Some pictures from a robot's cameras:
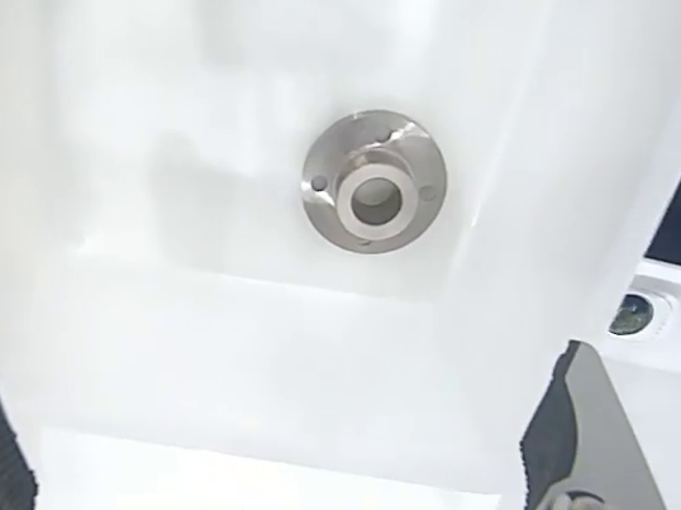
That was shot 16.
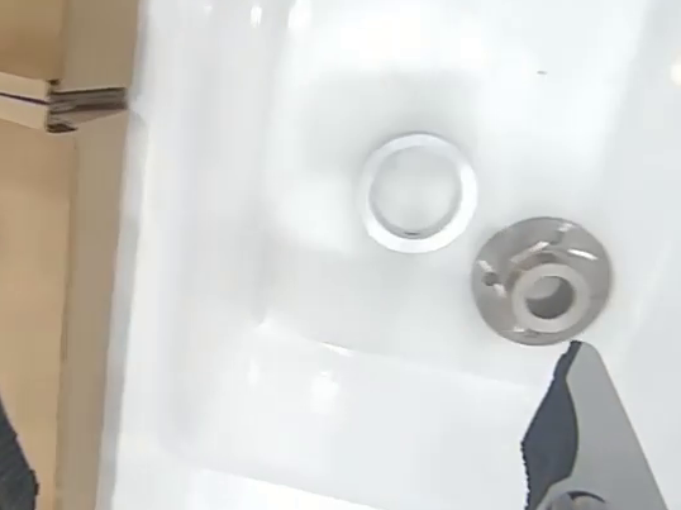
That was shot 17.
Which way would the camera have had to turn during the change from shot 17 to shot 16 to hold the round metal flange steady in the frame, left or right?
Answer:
left
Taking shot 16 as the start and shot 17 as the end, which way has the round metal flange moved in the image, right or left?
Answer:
right
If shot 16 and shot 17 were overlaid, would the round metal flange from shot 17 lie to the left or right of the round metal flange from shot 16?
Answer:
right
